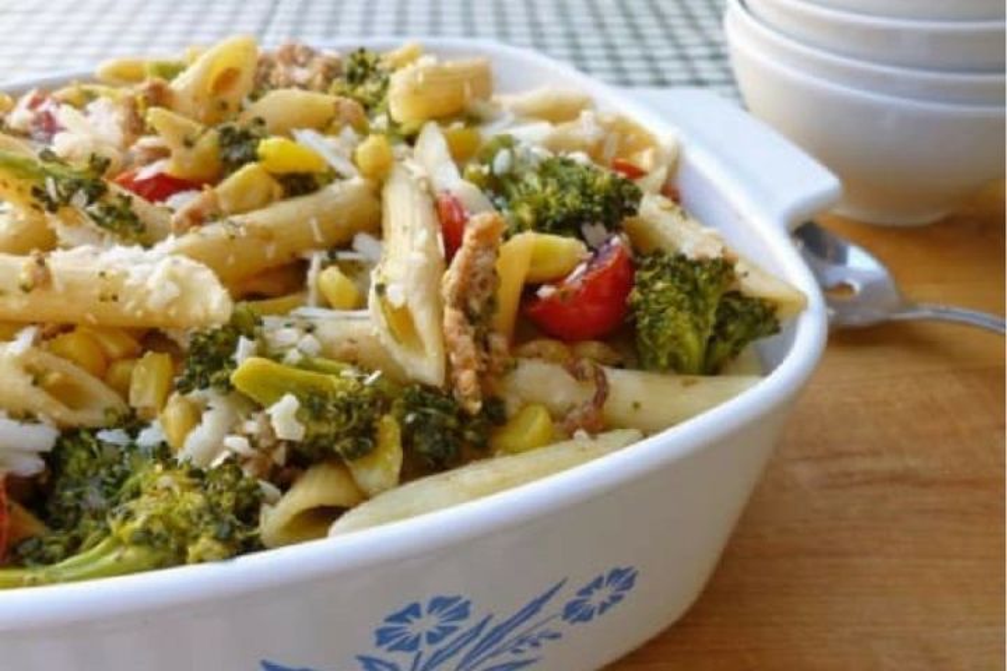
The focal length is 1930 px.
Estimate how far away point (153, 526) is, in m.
0.277
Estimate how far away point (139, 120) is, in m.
0.355
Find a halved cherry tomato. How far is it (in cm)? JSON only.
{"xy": [586, 297], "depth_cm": 32.3}
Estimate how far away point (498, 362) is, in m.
0.313
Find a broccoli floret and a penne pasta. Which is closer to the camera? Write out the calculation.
Broccoli floret: pixel (551, 190), depth: about 34.1 cm
Penne pasta: pixel (480, 480), depth: about 29.2 cm
Depths: 29.2 < 34.1
Closer: penne pasta
